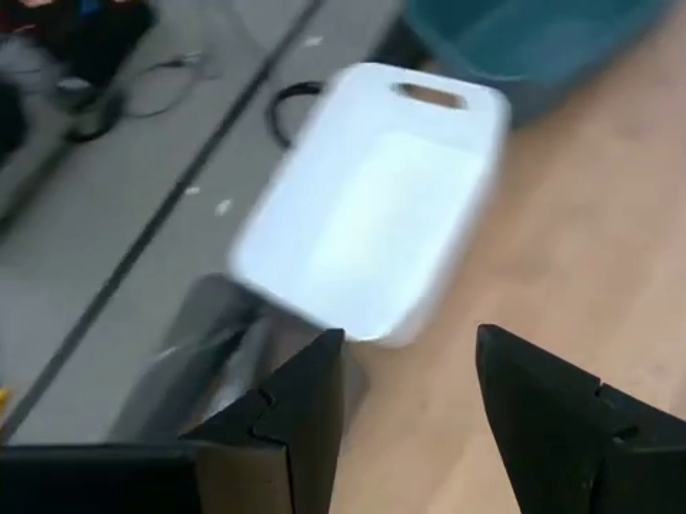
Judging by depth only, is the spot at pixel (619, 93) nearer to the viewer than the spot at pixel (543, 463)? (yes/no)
No.
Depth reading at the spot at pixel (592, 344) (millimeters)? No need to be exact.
306
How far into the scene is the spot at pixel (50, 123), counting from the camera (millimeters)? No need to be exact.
1919
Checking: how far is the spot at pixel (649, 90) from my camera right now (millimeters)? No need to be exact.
355
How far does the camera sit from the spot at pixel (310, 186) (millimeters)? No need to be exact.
378
